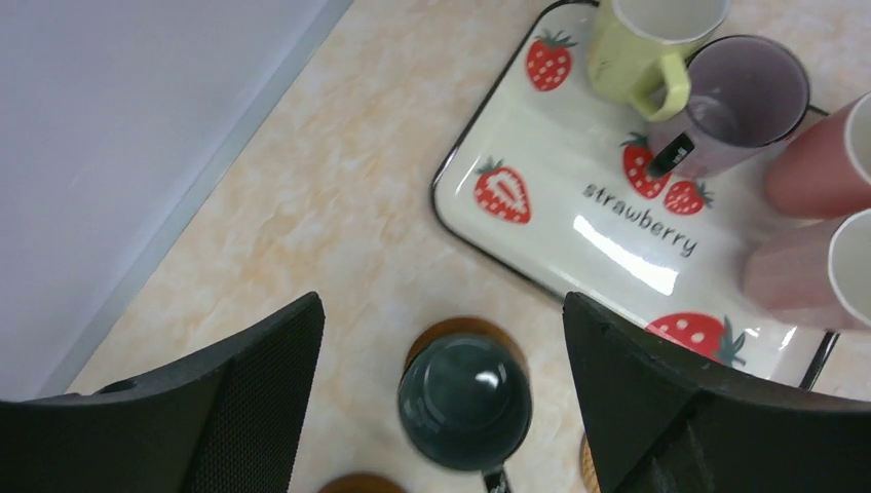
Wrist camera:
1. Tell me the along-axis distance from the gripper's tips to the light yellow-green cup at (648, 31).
9.6 inches
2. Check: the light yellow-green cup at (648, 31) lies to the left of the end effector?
no
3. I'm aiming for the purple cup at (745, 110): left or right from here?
right
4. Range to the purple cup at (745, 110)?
14.8 inches
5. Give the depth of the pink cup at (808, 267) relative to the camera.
11.3 inches
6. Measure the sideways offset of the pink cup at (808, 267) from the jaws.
right: 9.4 inches
